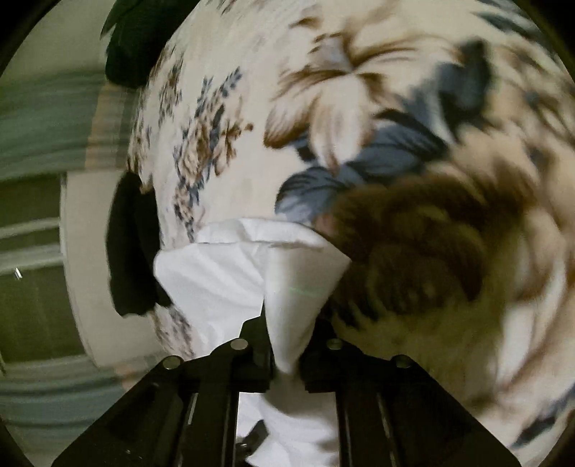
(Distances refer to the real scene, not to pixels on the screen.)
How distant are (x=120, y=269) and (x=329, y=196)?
1.745 ft

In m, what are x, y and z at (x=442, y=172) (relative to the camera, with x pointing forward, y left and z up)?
(0.077, -0.068, 0.031)

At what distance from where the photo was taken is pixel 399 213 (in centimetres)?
9.6

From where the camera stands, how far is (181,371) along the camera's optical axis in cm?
6.3

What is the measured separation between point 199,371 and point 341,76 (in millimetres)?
166

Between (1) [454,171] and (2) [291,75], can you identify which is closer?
(1) [454,171]

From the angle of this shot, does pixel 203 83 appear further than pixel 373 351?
Yes

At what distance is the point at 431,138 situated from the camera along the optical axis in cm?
7.8

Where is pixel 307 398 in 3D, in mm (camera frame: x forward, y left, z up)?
(80, -8, -69)

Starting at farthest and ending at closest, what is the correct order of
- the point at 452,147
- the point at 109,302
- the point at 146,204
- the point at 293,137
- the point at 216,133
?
the point at 109,302 → the point at 146,204 → the point at 216,133 → the point at 293,137 → the point at 452,147

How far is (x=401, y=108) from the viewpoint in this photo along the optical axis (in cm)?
8.4

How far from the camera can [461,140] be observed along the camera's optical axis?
0.067 metres

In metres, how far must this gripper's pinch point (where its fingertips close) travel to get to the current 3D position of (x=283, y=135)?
0.113

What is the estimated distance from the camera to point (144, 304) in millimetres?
457

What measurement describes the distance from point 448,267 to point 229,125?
21.5cm

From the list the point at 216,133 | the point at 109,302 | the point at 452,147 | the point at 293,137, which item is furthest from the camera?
the point at 109,302

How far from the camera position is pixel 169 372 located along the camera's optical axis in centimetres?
6.1

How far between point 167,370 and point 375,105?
0.153 meters

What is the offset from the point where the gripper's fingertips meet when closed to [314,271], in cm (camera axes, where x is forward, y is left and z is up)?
(-2.1, -1.1, 2.2)

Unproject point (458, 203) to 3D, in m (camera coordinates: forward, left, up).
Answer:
(0.074, -0.074, 0.017)

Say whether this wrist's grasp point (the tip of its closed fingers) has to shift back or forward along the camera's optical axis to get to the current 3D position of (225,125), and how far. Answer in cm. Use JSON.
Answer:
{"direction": "forward", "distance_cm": 6.8}

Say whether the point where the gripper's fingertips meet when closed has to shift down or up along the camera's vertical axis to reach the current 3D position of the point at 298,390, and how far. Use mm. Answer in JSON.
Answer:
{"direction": "down", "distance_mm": 27}

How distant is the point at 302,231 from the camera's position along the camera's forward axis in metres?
0.132

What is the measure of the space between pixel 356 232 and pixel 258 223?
0.243 feet

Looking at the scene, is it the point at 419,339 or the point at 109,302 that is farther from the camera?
the point at 109,302

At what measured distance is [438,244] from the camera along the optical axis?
0.083 metres

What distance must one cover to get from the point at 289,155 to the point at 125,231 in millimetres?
486
